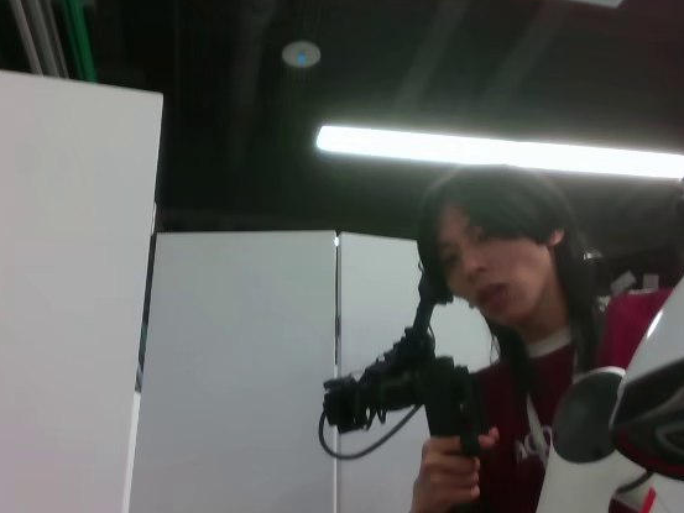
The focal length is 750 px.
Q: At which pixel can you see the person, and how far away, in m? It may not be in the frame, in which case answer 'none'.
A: x=507, y=409, 1.03 m
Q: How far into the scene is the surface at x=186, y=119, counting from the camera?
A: 4.09 m
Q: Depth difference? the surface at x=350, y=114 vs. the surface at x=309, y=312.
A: 2.74 m
